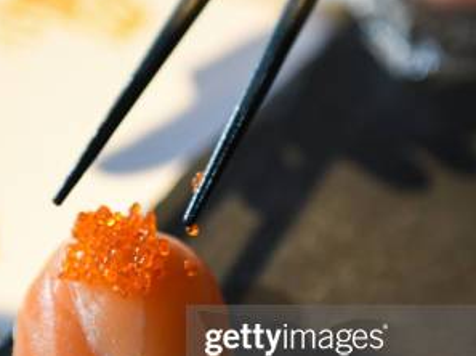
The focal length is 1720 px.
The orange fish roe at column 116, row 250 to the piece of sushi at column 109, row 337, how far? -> about 15 mm
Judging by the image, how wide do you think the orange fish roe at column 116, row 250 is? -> about 18 mm
